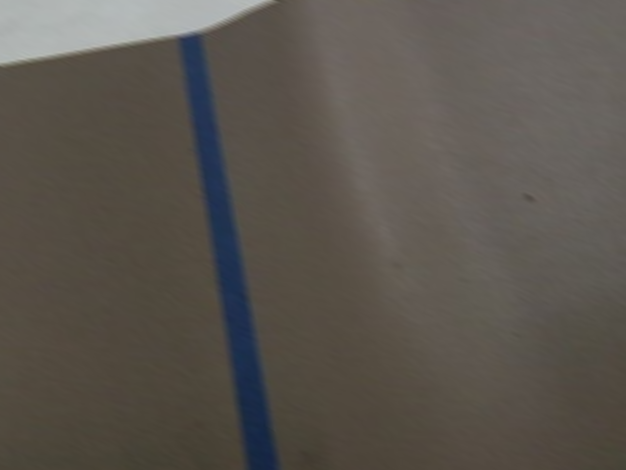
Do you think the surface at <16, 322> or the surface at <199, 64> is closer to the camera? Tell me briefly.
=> That would be the surface at <16, 322>.
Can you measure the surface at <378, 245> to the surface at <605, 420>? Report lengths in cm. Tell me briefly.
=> About 10.1 centimetres.
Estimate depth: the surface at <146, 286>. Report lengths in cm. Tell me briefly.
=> 27.7 centimetres or so.
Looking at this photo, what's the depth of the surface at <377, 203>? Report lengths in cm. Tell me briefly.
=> 28.8 centimetres, roughly.
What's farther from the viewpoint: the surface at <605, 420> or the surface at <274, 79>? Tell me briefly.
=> The surface at <274, 79> is the more distant one.
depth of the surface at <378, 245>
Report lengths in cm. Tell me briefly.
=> It's about 27.9 centimetres away.
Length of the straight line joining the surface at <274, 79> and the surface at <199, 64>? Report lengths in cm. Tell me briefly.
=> Straight line: 3.5 centimetres.
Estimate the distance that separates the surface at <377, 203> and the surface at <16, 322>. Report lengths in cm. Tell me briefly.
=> Close to 14.1 centimetres.
